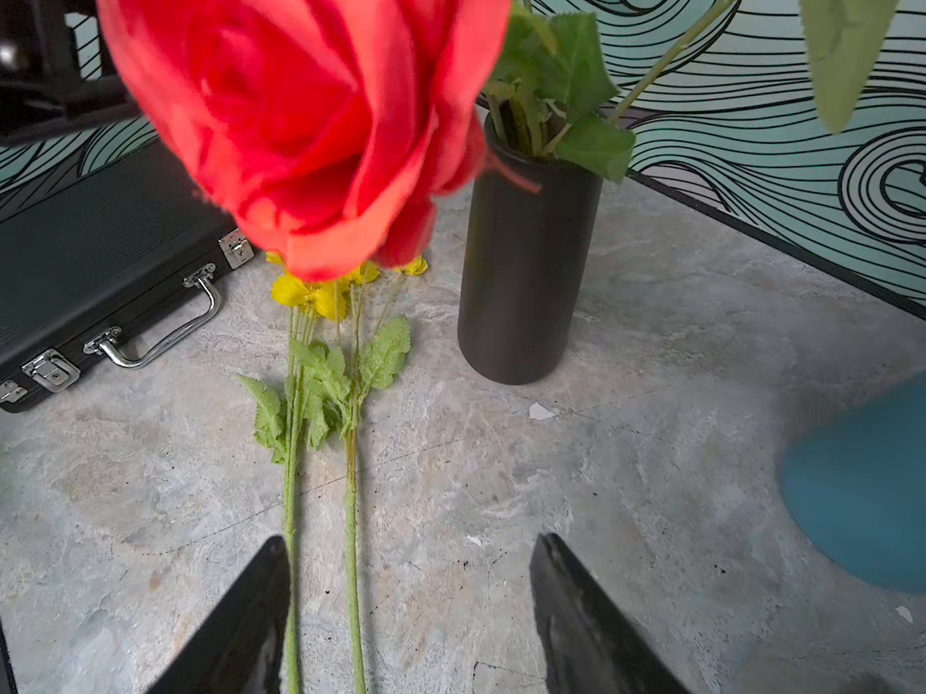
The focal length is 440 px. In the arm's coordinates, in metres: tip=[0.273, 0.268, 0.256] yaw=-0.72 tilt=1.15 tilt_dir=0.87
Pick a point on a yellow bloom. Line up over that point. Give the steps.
Yellow bloom: at (289, 292)
Spot straight below the gripper: (423, 649)
Error right in the image ≈ -0.124 m
Error up in the image ≈ 0.266 m
Image right, in the arm's axes = (cos(yaw), sin(yaw)) = (cos(-0.72), sin(-0.72)) = (0.752, -0.659)
Image up, in the arm's axes = (-sin(yaw), cos(yaw)) = (0.659, 0.752)
Move = error right × image right + error up × image up = -0.124 × (0.752, -0.659) + 0.266 × (0.659, 0.752) = (0.082, 0.282) m
Goal = tip + move = (0.273, 0.268) + (0.082, 0.282) = (0.355, 0.550) m
Distance to move = √(0.082² + 0.282²) = 0.294 m
Lined up to begin with (within 0.02 m)? 0.294 ≥ 0.02, so no
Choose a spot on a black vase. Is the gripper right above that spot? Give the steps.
Black vase: at (527, 243)
Spot straight below the gripper: (423, 649)
Error right in the image ≈ 0.074 m
Error up in the image ≈ 0.186 m
Image right, in the arm's axes = (cos(yaw), sin(yaw)) = (cos(-0.72), sin(-0.72)) = (0.752, -0.659)
Image up, in the arm's axes = (-sin(yaw), cos(yaw)) = (0.659, 0.752)
Move = error right × image right + error up × image up = 0.074 × (0.752, -0.659) + 0.186 × (0.659, 0.752) = (0.178, 0.091) m
Goal = tip + move = (0.273, 0.268) + (0.178, 0.091) = (0.451, 0.359) m
Distance to move = √(0.178² + 0.091²) = 0.200 m
Lined up (within 0.02 m)? 0.200 ≥ 0.02, so no
